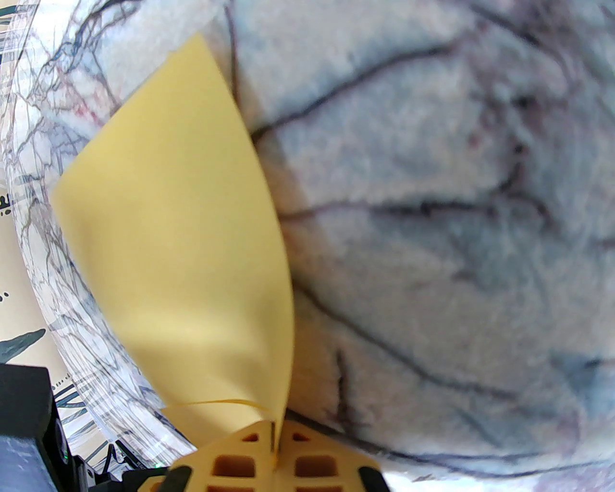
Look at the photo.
Operator: Pixel (183, 111) or the sheet at pixel (177, 249): which one is farther away from the camera?
Robot: the sheet at pixel (177, 249)
Operator: What's the camera's distance to pixel (326, 448)? (Unit: inches) Round it. Write numbers in words.
Robot: three inches
Operator: Judge whether pixel (325, 410) lies more than 7 inches away from the camera. Reply YES or NO.
Robot: NO
Operator: What depth does the camera see pixel (280, 448) at? (Unit: inches) Round it. Write numbers in words.
Robot: three inches
Operator: Guess how far pixel (408, 463) is from the lens. (Unit: inches) Round it. Write numbers in words.
Robot: three inches
